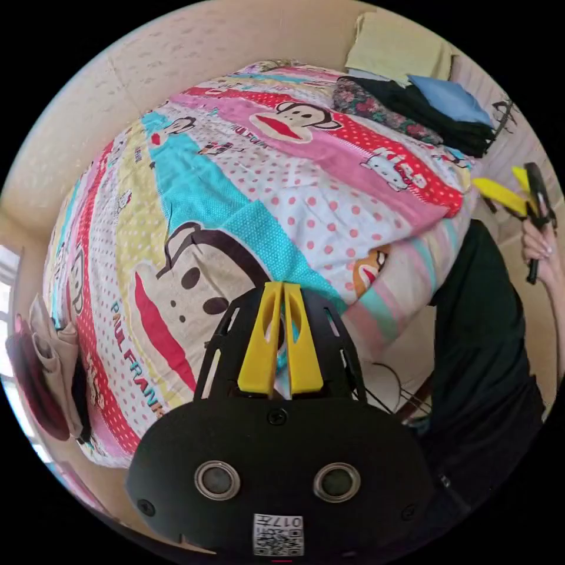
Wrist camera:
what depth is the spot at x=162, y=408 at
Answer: approx. 5.2 in
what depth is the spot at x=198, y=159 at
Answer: approx. 10.0 in
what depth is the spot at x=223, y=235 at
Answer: approx. 7.6 in
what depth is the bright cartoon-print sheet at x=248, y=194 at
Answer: approx. 8.5 in
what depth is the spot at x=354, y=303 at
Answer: approx. 6.4 in
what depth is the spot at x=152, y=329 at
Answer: approx. 6.2 in
